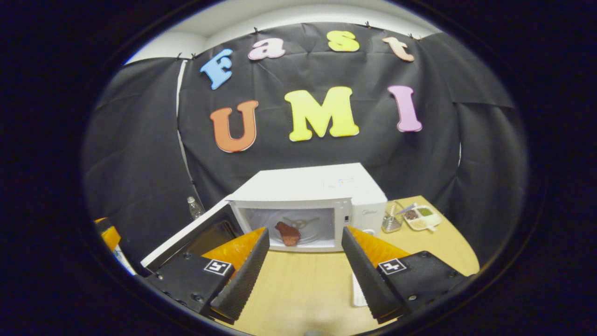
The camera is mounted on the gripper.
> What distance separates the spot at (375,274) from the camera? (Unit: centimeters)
6.1 centimeters
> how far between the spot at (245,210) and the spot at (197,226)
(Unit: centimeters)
17.0 centimeters
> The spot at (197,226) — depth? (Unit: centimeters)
25.0 centimeters
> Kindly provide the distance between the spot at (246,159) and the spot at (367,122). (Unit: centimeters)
70.5 centimeters
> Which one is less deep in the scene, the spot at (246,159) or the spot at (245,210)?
the spot at (245,210)
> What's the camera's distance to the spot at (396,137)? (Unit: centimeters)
65.8 centimeters
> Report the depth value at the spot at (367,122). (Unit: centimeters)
68.7 centimeters
